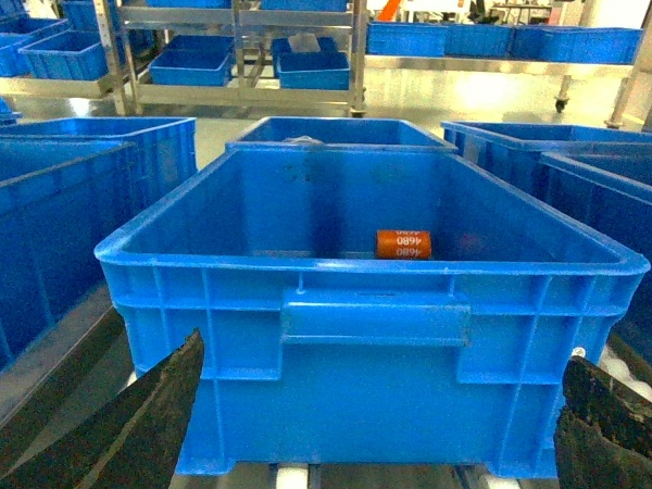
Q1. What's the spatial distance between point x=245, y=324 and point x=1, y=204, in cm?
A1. It's about 28.9 cm.

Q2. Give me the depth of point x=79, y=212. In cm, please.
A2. Depth: 51.7 cm.

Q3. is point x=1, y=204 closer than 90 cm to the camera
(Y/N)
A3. Y.

